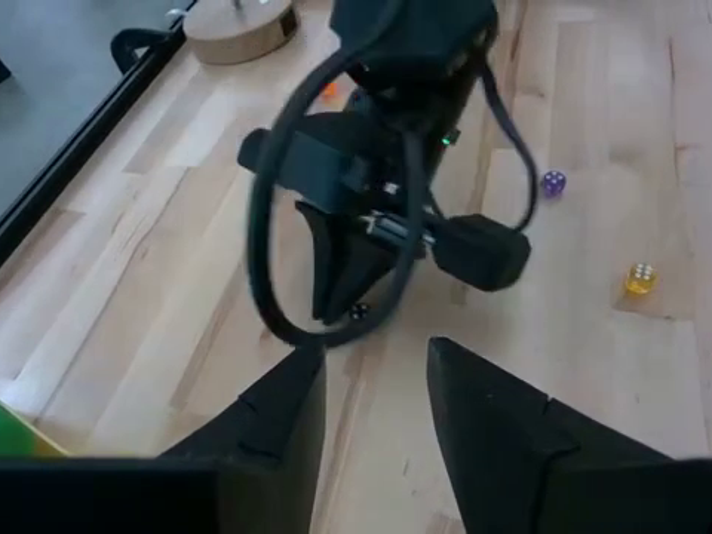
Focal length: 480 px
Say whether the point at x=521, y=508 is located less than 4 cm from the camera that shot this. Answer yes or no.
Answer: no
Estimate depth: the point at x=571, y=214. Measure in centimetres.
Answer: 35.3 cm
How far does the point at x=602, y=152 lie from the point of view of this shot? Measure in centimetres.
Answer: 38.4 cm
